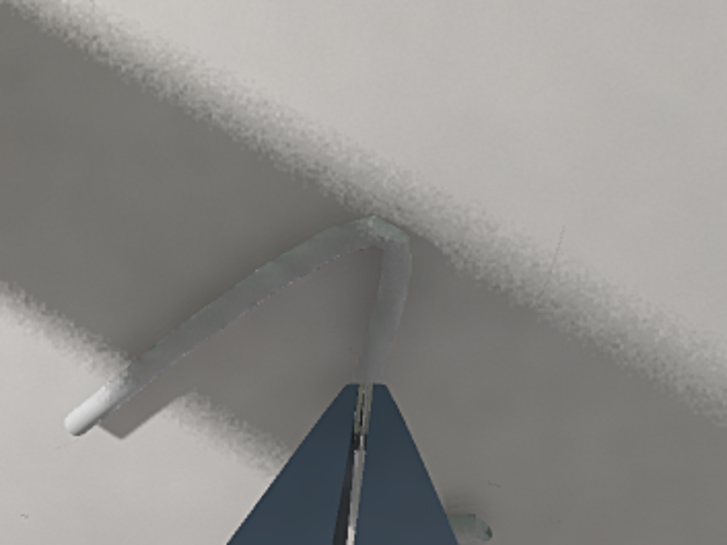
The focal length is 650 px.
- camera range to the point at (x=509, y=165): 5.0 inches
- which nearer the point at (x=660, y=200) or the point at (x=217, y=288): the point at (x=660, y=200)
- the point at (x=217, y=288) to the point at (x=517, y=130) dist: 3.0 inches
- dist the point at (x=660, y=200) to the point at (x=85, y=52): 4.6 inches
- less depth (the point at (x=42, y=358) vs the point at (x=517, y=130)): the point at (x=517, y=130)
